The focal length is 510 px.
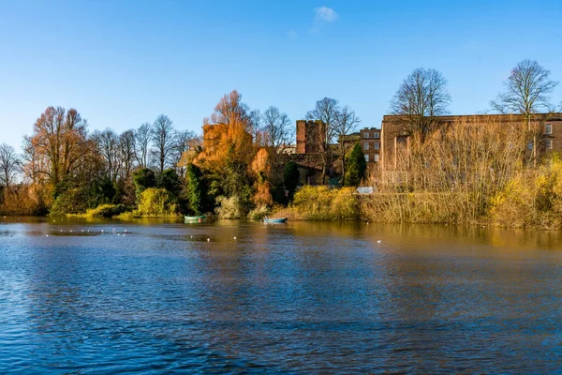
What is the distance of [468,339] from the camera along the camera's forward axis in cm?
1023

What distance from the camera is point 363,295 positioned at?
46.6ft

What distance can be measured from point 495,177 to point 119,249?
3253cm

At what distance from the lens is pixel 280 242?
29359 mm

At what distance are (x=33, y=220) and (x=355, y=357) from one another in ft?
173

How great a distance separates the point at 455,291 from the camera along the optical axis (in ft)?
48.9

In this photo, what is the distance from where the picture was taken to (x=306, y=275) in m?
17.6

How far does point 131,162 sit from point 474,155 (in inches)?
2049

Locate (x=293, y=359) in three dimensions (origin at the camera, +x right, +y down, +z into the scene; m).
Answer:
(0.23, 3.08, 9.06)

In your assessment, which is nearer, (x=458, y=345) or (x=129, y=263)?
(x=458, y=345)

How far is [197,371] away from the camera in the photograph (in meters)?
8.60

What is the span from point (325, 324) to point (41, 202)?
63870 millimetres

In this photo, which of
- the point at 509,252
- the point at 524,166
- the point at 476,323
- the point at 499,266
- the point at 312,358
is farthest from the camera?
the point at 524,166

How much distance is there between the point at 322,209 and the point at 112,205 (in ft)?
90.5

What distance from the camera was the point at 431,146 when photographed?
46.1 meters

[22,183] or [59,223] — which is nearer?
[59,223]

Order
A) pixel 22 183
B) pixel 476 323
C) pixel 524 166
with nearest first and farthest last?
pixel 476 323
pixel 524 166
pixel 22 183

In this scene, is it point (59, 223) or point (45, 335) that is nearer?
point (45, 335)

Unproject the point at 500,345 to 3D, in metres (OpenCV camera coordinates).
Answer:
(4.29, 3.08, 9.86)

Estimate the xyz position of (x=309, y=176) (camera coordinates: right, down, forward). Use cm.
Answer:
(431, -163, 7625)

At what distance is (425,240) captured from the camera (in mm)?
29828

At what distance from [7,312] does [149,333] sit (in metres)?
4.20

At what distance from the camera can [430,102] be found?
55.1 meters
